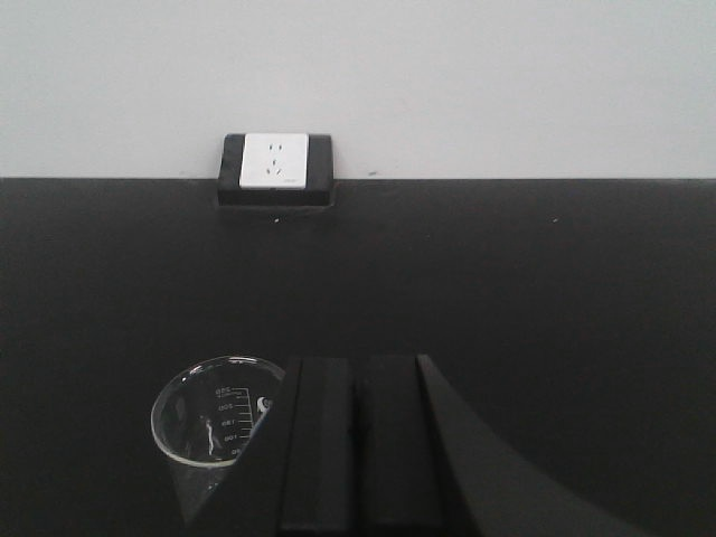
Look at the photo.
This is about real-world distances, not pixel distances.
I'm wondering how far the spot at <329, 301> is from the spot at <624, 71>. Approx. 50.5 centimetres
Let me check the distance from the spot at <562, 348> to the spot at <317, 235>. Approx. 30.7 centimetres
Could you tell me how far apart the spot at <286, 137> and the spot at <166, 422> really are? Approx. 52.1 centimetres
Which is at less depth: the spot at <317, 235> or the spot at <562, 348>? The spot at <562, 348>
